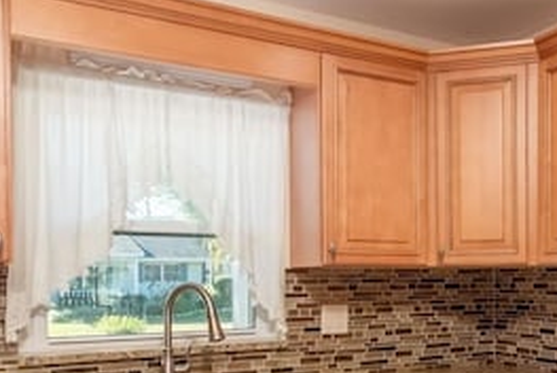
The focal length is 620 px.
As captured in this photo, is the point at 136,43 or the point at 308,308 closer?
the point at 136,43

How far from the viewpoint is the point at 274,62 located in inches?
85.9

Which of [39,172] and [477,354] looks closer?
[39,172]

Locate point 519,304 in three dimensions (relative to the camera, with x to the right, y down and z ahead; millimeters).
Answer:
(1063, 512, 2577)

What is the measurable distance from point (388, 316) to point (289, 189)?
70 centimetres

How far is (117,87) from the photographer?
220cm

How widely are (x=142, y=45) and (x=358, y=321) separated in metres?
1.29

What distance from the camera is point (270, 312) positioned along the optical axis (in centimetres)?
236

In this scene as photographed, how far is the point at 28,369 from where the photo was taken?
2020 mm

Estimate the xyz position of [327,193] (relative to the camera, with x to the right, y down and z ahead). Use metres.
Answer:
(0.18, 0.03, 2.20)

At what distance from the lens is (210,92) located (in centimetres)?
232

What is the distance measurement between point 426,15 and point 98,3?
4.13 ft

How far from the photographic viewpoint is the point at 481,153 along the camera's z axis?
90.1 inches

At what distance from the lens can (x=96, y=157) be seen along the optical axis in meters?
2.16

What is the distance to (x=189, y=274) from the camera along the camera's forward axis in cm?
233

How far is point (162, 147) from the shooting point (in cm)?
224

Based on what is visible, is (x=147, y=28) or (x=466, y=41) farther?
(x=466, y=41)

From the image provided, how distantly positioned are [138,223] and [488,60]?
1394 millimetres

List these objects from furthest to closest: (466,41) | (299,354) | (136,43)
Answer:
(466,41), (299,354), (136,43)

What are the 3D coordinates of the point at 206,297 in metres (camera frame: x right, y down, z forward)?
(-0.22, 0.36, 2.03)

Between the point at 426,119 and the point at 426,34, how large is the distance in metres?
0.58

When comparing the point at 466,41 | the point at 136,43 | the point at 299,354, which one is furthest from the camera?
the point at 466,41

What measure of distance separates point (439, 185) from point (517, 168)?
0.29 m
